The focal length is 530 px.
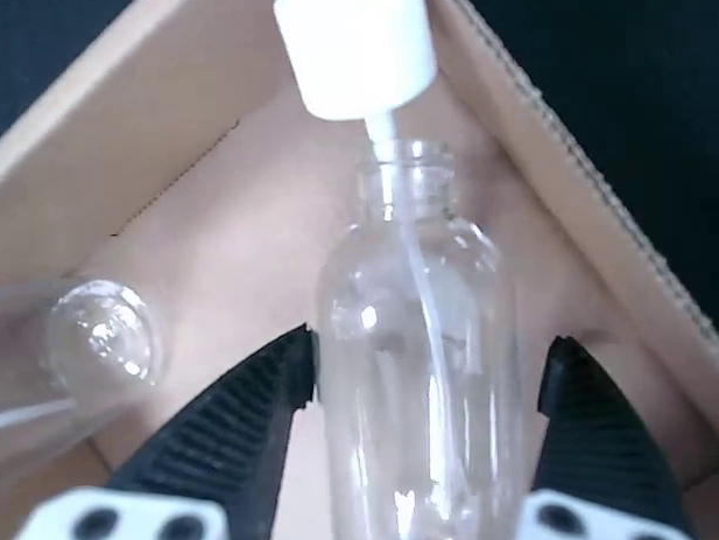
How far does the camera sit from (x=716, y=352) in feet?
0.271

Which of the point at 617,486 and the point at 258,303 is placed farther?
the point at 258,303

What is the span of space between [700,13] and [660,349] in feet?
0.243

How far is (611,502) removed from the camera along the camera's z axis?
0.256ft

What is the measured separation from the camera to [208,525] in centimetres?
7.5

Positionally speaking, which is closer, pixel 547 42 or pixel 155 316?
pixel 547 42

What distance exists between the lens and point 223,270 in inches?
5.77

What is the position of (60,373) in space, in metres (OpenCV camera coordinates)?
(-0.093, 0.032, 0.166)

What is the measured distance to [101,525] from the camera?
74 mm

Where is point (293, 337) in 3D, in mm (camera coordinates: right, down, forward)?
(-16, 16, 124)

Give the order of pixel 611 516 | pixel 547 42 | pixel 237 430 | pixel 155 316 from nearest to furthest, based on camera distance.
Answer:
pixel 611 516, pixel 237 430, pixel 547 42, pixel 155 316

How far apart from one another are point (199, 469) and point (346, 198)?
0.073 meters

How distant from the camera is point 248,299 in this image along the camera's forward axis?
146 millimetres

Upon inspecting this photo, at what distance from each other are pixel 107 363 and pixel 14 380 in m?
0.029

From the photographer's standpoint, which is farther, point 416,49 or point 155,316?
point 155,316

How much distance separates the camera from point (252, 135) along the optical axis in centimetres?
13.5

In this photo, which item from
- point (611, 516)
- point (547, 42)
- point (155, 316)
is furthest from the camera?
point (155, 316)

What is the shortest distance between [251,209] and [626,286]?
91 mm

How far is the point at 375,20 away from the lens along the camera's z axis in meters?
0.089

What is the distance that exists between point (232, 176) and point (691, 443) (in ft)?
0.440

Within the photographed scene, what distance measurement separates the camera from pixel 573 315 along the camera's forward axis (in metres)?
0.131

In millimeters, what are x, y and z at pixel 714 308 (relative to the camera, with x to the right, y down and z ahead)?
(83, 9, 124)

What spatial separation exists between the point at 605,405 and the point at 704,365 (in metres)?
0.018
